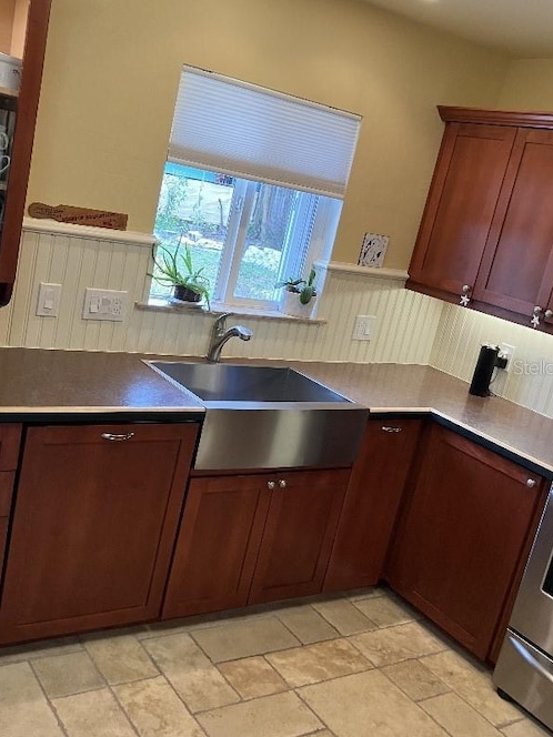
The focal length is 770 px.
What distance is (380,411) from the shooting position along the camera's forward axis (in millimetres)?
2986

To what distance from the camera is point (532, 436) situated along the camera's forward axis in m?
3.03

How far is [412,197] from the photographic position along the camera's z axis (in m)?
3.62

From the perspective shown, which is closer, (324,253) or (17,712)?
(17,712)

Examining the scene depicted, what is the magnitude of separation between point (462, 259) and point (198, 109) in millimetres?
1345

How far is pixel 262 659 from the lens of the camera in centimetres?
276

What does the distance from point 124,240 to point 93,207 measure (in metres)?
0.17

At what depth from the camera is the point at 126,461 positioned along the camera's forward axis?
7.97ft

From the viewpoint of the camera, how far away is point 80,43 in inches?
102

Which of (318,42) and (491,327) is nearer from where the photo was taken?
(318,42)

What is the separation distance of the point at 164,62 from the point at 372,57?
968mm

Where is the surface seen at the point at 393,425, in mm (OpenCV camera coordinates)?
(463, 227, 3080)

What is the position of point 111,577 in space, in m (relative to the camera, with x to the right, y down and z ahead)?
(-0.55, 0.70, 2.56)

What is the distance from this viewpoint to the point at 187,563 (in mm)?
2704

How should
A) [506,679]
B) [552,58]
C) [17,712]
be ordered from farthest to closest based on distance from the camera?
[552,58], [506,679], [17,712]

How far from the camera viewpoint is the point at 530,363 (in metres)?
3.49

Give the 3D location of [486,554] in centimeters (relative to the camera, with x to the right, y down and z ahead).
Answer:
(79, 70, 293)

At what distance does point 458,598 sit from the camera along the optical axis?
3.04 meters

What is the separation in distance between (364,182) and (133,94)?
3.77 ft

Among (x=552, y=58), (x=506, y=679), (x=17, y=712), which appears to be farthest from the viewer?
(x=552, y=58)

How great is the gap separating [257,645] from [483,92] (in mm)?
2659

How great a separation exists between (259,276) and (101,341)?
2.75ft
